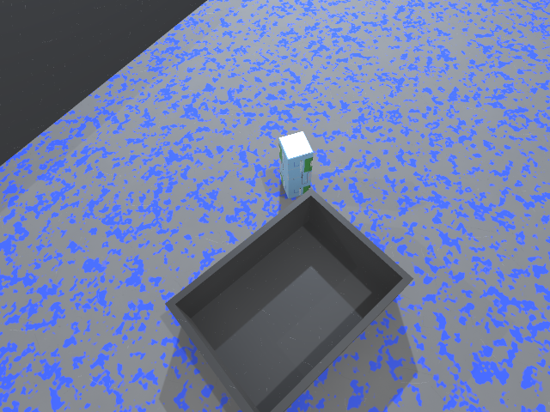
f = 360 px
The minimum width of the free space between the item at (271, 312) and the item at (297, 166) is 3.0 cm.
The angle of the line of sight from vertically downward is 30 deg.
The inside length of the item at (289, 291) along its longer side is 16.7 cm.
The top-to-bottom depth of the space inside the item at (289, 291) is 5.7 cm.
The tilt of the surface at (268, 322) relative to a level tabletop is 0 deg.
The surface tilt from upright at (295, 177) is 0 deg.
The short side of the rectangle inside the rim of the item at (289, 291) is 11.8 cm.
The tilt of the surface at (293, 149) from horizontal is 0 deg.
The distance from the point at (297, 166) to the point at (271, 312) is 15.5 cm.
